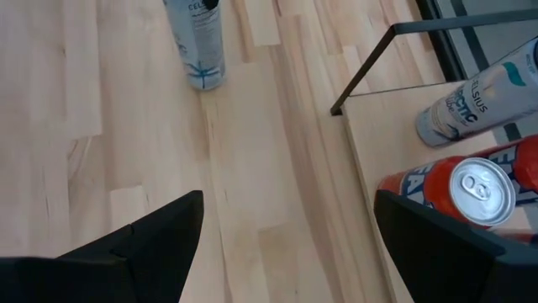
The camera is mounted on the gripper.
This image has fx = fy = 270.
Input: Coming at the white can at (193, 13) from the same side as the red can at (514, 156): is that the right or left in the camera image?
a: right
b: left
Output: a
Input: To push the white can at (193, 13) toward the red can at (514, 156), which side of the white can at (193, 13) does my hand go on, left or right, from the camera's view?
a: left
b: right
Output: a
